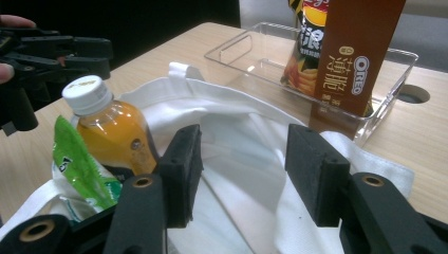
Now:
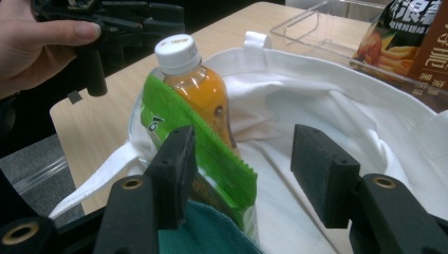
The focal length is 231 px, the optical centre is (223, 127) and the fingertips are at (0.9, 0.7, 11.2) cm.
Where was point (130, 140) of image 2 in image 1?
[53, 177]
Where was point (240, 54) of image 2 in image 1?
[167, 83]
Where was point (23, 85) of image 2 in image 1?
out of view
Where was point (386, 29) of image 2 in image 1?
[299, 53]
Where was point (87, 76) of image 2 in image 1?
[11, 113]
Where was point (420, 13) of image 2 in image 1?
[319, 42]
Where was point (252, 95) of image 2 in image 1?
[181, 121]
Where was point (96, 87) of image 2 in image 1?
[24, 122]
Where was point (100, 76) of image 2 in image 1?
[29, 111]
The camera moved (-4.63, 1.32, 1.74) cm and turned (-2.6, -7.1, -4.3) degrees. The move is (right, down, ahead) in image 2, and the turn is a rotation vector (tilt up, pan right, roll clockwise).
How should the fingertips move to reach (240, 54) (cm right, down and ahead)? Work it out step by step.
In image 1: (167, 83)
Lens distortion: small
Corrected for the turn = (167, 83) rotated by (2.6, 7.1, 4.3) degrees = (200, 70)
Disparity in x = 200 - 240 = -40 px
Pixels from centre = 200 - 223 = -23 px
Depth = (focal length * move right - pixels from centre * move ahead) / disparity = (231 * (-4.63) - (-23) * 1.74) / (-40) = (-1069.53 - (-40.02)) / (-40) = -1029.51 / (-40) = 25.7 cm
Right of the camera = (x - centre x) * depth / focal length = (240 - 223) * 25.7 / 231 = 1.9 cm
Down from the camera = (y - centre y) * depth / focal length = (54 - 127) * 25.7 / 231 = -8.1 cm
From the fingertips = (right, down, depth) - fingertips = (1.9, -8.1, 25.7) - (0.9, 0.7, 11.2) = (1.0, -8.8, 14.5) cm
Is that point where the fingertips would close? no
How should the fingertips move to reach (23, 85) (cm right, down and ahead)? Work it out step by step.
In image 1: out of view, so can't triangulate
Depth ≈ 24.0 cm
Right of the camera ≈ -21.0 cm
Down from the camera ≈ -4.4 cm
From the fingertips = (right, down, depth) - fingertips = (-21.0, -4.4, 24.0) - (0.9, 0.7, 11.2) = (-21.9, -5.1, 12.8) cm
Is that point where the fingertips would close? no
